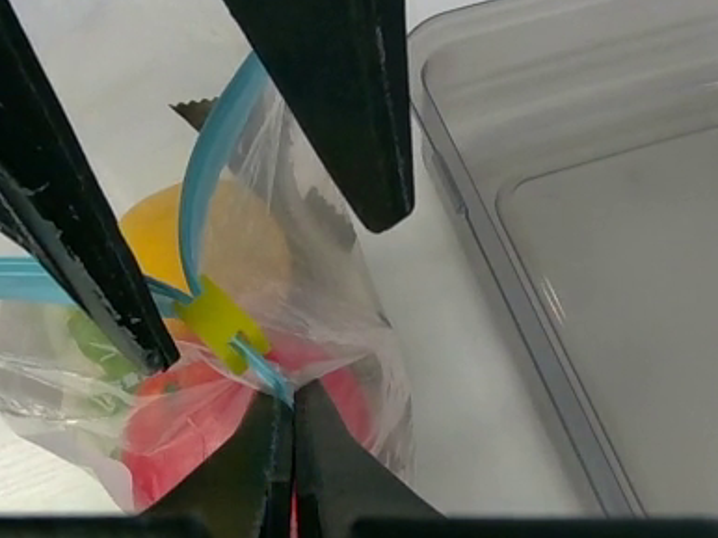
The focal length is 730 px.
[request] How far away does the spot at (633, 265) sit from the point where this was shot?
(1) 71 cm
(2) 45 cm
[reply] (2)
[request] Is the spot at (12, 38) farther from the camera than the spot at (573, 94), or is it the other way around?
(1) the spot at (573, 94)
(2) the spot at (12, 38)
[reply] (1)
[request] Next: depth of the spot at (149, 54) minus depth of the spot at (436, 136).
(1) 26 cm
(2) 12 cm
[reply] (2)
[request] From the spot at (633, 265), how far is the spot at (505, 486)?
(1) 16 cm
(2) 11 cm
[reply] (1)
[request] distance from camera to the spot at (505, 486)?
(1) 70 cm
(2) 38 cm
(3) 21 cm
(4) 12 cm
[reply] (2)
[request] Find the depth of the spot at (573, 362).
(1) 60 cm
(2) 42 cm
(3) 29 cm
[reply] (2)
